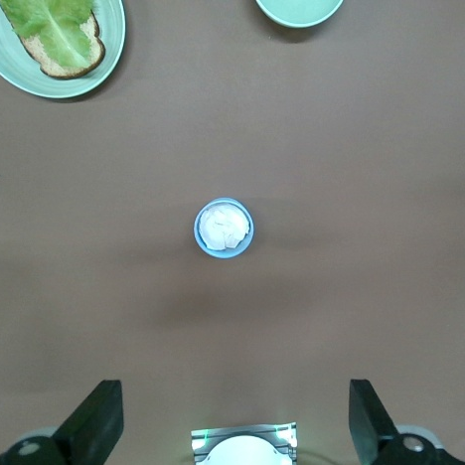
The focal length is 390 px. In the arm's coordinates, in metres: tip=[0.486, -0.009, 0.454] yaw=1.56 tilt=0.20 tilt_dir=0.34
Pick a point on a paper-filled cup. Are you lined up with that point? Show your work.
Paper-filled cup: pixel (226, 227)
Going straight down, the gripper lands at: (233, 211)
Error right in the image ≈ -0.012 m
Error up in the image ≈ -0.022 m
Image right, in the arm's axes = (cos(yaw), sin(yaw)) = (cos(1.56), sin(1.56)) = (0.011, 1.000)
Image up, in the arm's axes = (-sin(yaw), cos(yaw)) = (-1.000, 0.011)
Move = error right × image right + error up × image up = -0.012 × (0.011, 1.000) + (-0.022) × (-1.000, 0.011) = (0.022, -0.012) m
Target = tip + move = (0.486, -0.009) + (0.022, -0.012) = (0.508, -0.021) m
Length of the move = √(0.022² + (-0.012)²) = 0.025 m
Lined up (within 0.02 m)? 0.025 ≥ 0.02, so no
